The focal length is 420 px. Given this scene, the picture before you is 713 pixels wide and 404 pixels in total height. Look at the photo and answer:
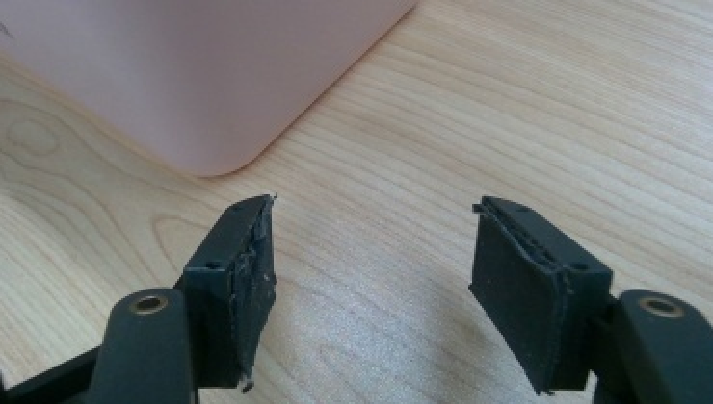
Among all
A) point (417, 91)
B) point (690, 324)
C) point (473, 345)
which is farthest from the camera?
point (417, 91)

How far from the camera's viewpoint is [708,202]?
0.458 ft

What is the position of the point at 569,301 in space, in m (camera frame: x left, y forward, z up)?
(-0.034, 0.068, -0.016)

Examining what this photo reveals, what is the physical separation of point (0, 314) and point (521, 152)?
17.3 cm

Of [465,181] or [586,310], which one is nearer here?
[586,310]

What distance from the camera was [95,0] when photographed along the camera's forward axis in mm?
89

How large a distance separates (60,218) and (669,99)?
0.740 ft

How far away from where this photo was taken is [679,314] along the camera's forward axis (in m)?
0.06

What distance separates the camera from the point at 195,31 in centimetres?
9.6

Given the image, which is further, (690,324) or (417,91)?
(417,91)

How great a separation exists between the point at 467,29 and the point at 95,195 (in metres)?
0.16

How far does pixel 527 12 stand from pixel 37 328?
8.81 inches

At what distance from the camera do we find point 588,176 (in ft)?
0.48

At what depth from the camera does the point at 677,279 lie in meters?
0.13

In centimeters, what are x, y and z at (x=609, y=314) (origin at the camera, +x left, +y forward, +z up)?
(-4.1, 6.9, -1.8)

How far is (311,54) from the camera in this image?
13.9 cm

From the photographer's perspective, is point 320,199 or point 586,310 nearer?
point 586,310

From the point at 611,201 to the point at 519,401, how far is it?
0.07m

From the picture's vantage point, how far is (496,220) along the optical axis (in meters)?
0.09

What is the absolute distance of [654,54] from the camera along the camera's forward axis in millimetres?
178

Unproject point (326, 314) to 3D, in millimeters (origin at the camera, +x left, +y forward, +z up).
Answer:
(9, 120, -32)

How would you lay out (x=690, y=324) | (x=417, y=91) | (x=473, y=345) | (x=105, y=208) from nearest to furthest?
(x=690, y=324) < (x=473, y=345) < (x=105, y=208) < (x=417, y=91)

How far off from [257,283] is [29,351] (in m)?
0.08
